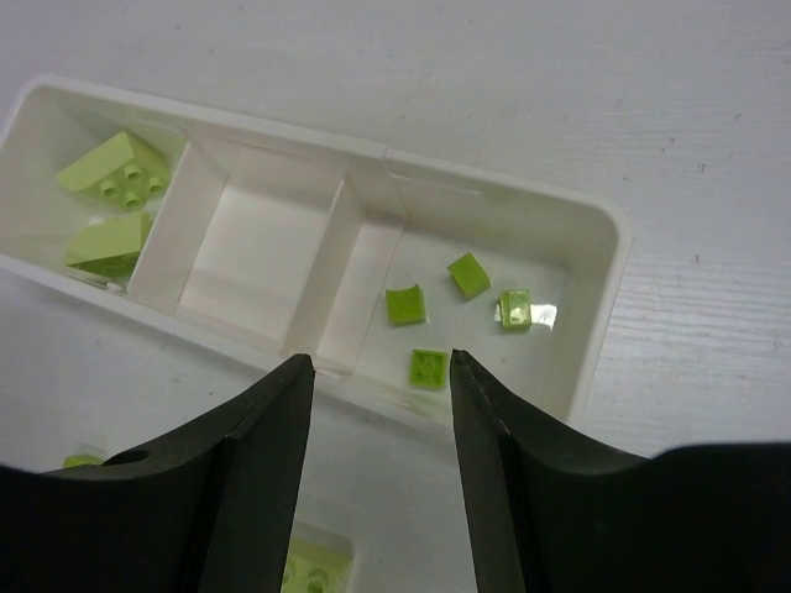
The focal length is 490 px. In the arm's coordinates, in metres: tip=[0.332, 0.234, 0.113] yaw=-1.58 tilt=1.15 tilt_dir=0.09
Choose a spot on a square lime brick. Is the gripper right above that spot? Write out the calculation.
Square lime brick: pixel (429, 365)
Spot straight below the gripper: (428, 387)
Error right in the picture ≈ 0.001 m
Error up in the picture ≈ 0.010 m
Picture right, in the arm's axes = (cos(yaw), sin(yaw)) = (cos(-1.58), sin(-1.58)) = (-0.009, -1.000)
Picture up, in the arm's axes = (-sin(yaw), cos(yaw)) = (1.000, -0.009)
Move = error right × picture right + error up × picture up = 0.001 × (-0.009, -1.000) + 0.010 × (1.000, -0.009) = (0.010, -0.001) m
New position = tip + move = (0.332, 0.234) + (0.010, -0.001) = (0.342, 0.233) m
Distance to move = √(0.010² + (-0.001)²) = 0.010 m
Lined up (within 0.02 m)? 0.010 < 0.02, so yes
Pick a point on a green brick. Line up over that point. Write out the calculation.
Green brick: pixel (404, 303)
Spot straight below the gripper: (428, 387)
Error right in the picture ≈ -0.009 m
Error up in the picture ≈ 0.038 m
Picture right, in the arm's axes = (cos(yaw), sin(yaw)) = (cos(-1.58), sin(-1.58)) = (-0.009, -1.000)
Picture up, in the arm's axes = (-sin(yaw), cos(yaw)) = (1.000, -0.009)
Move = error right × picture right + error up × picture up = -0.009 × (-0.009, -1.000) + 0.038 × (1.000, -0.009) = (0.038, 0.009) m
New position = tip + move = (0.332, 0.234) + (0.038, 0.009) = (0.370, 0.243) m
Distance to move = √(0.038² + 0.009²) = 0.039 m
Lined up to begin with (within 0.02 m)? 0.039 ≥ 0.02, so no
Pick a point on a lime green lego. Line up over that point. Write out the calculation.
Lime green lego: pixel (467, 274)
Spot straight below the gripper: (428, 387)
Error right in the picture ≈ 0.022 m
Error up in the picture ≈ 0.048 m
Picture right, in the arm's axes = (cos(yaw), sin(yaw)) = (cos(-1.58), sin(-1.58)) = (-0.009, -1.000)
Picture up, in the arm's axes = (-sin(yaw), cos(yaw)) = (1.000, -0.009)
Move = error right × picture right + error up × picture up = 0.022 × (-0.009, -1.000) + 0.048 × (1.000, -0.009) = (0.048, -0.022) m
New position = tip + move = (0.332, 0.234) + (0.048, -0.022) = (0.380, 0.212) m
Distance to move = √(0.048² + (-0.022)²) = 0.053 m
Lined up to begin with (within 0.02 m)? 0.053 ≥ 0.02, so no
